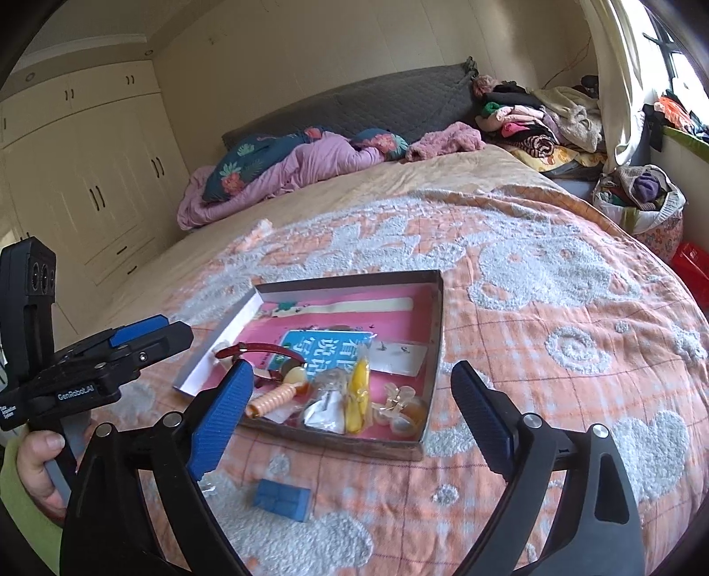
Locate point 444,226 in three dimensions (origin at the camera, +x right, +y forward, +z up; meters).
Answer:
(0.183, 0.525, 0.126)

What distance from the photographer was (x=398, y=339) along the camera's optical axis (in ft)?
0.99

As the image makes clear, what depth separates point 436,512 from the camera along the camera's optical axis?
0.14 m

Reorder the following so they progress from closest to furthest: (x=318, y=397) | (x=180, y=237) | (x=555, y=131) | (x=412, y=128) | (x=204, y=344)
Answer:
(x=318, y=397) → (x=204, y=344) → (x=555, y=131) → (x=412, y=128) → (x=180, y=237)

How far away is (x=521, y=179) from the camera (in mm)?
657

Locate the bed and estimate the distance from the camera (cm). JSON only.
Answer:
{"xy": [554, 310], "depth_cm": 25.6}

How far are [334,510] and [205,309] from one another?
46.3cm

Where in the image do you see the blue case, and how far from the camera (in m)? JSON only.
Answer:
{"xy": [281, 499], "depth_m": 0.161}

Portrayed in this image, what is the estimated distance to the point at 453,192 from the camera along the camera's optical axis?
61.7 centimetres

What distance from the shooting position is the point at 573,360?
19.3 centimetres

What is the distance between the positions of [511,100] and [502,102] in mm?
60

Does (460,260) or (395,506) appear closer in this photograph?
(395,506)

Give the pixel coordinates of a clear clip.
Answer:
(399, 405)

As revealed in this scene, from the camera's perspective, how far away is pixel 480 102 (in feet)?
4.57

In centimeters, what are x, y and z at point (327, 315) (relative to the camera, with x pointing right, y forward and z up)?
(-3.8, 37.8, -3.8)

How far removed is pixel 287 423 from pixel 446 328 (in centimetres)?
19.7

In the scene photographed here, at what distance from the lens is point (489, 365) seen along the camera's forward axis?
0.754ft

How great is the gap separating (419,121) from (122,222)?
8.312 feet

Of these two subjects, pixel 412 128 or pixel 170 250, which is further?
pixel 412 128

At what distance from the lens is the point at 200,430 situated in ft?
0.22
